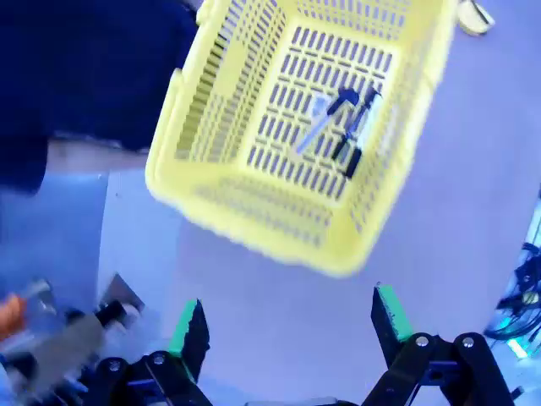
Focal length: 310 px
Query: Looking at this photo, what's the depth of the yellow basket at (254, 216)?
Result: 35.2 cm
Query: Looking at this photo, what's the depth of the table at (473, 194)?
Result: 40.5 cm
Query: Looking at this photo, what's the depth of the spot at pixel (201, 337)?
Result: 11.8 cm
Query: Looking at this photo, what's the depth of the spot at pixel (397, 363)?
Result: 8.5 cm
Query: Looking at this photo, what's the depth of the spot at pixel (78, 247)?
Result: 184.9 cm
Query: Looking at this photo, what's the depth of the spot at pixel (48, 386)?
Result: 103.5 cm
